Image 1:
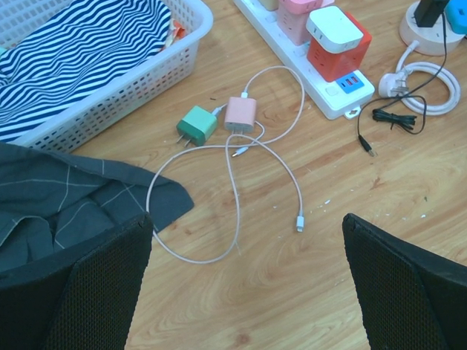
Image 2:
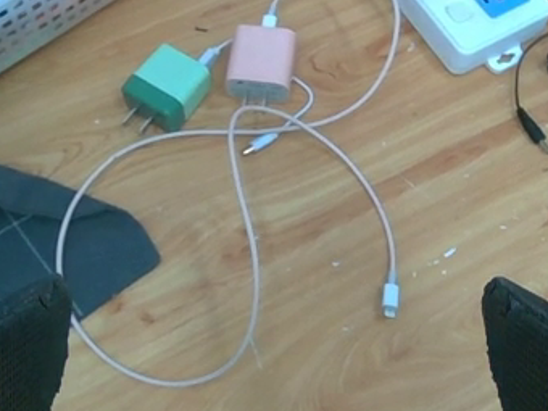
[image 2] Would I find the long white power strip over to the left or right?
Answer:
right
